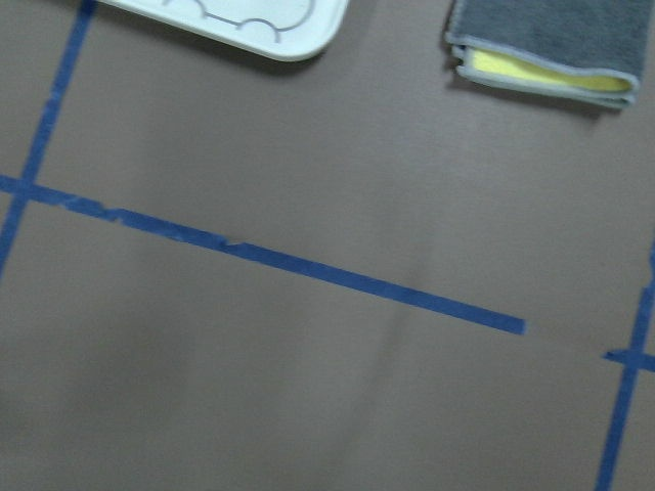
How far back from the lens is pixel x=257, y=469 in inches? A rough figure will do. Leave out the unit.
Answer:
11
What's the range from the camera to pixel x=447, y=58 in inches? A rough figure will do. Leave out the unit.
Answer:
12
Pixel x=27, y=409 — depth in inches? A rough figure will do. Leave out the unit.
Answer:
11
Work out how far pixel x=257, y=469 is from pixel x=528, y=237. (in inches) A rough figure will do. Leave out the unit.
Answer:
9
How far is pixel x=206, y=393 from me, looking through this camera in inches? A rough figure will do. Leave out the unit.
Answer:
11
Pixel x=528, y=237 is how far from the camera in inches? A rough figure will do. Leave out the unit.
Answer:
12
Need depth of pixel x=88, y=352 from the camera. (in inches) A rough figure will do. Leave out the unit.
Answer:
11
